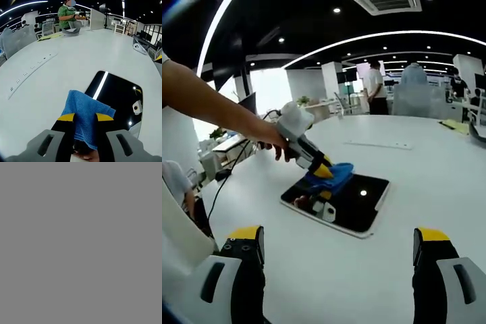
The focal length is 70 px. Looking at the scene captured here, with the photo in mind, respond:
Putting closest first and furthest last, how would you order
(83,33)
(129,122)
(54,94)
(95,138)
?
(95,138) → (129,122) → (54,94) → (83,33)

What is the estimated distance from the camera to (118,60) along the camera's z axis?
27.5 cm

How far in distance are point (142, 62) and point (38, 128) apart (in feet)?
1.75

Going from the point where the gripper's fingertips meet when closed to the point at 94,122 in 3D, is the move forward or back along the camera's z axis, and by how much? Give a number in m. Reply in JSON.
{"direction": "back", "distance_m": 0.022}

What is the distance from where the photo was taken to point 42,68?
24.0 cm

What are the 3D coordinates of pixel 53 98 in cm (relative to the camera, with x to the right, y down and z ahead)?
(-6.6, 4.2, 16.1)

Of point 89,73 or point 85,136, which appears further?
point 89,73

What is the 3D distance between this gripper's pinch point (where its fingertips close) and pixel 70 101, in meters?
0.03

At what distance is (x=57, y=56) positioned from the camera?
11.59 inches

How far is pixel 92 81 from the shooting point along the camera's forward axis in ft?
0.62

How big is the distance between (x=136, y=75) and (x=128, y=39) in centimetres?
95.7

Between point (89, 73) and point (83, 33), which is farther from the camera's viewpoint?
point (83, 33)

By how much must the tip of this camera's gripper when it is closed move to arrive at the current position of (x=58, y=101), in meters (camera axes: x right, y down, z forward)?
(-0.053, -0.006, 0.033)

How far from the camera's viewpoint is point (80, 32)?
718 millimetres

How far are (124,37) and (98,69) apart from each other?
975mm

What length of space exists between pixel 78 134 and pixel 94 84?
0.415 feet

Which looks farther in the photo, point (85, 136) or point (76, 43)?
point (76, 43)

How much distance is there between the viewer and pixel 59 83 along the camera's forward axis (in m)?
0.19

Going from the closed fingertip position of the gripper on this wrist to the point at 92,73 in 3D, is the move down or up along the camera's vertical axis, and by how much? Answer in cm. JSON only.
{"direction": "up", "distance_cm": 7.5}

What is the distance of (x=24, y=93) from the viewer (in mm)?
167

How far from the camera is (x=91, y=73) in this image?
21.6 cm

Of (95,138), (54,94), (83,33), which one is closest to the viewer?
(95,138)

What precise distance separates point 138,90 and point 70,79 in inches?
8.38

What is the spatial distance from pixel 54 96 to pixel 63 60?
0.521 ft

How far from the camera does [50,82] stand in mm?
194

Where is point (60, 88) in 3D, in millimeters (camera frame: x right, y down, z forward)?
(-54, 20, 179)

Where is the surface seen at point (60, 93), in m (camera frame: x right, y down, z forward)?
(-0.052, 0.031, 0.170)
